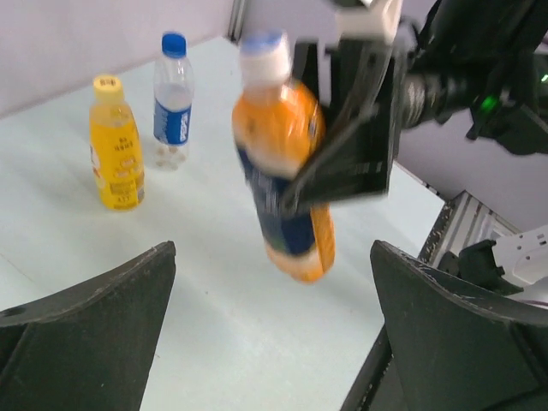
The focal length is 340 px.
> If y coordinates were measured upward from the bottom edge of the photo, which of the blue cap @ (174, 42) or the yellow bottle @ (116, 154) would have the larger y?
the blue cap
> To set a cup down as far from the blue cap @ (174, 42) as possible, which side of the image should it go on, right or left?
right
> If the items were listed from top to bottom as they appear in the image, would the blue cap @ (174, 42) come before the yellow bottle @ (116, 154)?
yes
